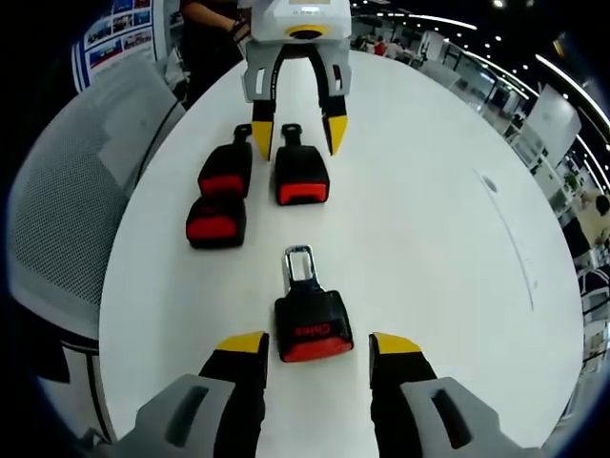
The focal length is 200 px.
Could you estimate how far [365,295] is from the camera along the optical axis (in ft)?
0.543

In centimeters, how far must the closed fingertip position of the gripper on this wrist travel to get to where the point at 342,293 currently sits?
4.7

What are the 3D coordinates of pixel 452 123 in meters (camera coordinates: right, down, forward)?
(0.418, -0.337, 0.420)

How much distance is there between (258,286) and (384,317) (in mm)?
110

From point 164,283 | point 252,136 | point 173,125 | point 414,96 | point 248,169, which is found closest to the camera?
point 164,283

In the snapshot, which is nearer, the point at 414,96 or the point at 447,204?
the point at 447,204

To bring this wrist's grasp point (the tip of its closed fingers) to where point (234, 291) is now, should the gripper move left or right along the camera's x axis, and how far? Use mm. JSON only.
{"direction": "left", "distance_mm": 67}

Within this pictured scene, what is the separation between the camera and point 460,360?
0.443 ft

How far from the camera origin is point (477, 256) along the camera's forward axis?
0.647 ft

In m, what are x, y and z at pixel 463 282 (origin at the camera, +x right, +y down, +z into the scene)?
(0.172, 0.051, 0.177)

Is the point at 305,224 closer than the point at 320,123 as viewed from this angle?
Yes

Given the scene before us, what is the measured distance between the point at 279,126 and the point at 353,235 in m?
0.211

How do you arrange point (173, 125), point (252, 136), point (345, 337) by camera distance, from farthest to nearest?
point (173, 125) → point (252, 136) → point (345, 337)

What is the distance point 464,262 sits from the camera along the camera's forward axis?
19.0 cm

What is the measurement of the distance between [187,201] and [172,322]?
0.429 ft

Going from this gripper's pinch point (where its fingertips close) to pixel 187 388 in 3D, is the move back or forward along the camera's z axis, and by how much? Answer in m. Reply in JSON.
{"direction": "back", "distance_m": 0.081}

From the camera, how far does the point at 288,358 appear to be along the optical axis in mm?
116

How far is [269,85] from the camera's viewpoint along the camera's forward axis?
15.0 cm

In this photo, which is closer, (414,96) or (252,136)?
(252,136)

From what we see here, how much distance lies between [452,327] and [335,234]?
15.7 cm

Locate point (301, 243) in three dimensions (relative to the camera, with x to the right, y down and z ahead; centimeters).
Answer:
(-0.8, 0.6, 18.4)

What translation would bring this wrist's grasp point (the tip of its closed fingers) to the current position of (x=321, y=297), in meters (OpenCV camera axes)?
(0.003, -0.020, 0.011)

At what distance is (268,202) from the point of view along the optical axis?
0.203m

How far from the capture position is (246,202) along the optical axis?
7.92 inches

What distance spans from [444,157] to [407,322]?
31.1 cm

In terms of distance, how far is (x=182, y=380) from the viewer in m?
0.047

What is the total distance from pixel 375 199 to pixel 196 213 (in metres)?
0.184
